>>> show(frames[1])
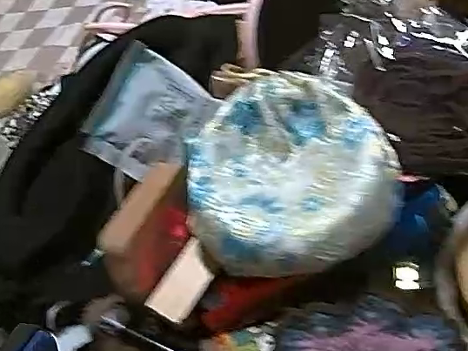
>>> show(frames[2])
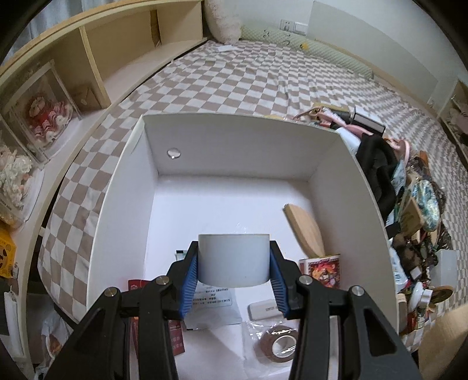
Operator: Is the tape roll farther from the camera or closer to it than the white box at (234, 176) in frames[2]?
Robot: closer
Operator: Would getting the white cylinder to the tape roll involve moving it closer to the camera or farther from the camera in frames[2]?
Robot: farther
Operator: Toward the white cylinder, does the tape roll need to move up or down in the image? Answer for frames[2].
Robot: up
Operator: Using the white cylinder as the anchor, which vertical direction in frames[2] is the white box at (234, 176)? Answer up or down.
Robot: up
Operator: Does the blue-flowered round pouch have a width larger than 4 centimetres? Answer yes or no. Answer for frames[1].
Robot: Yes
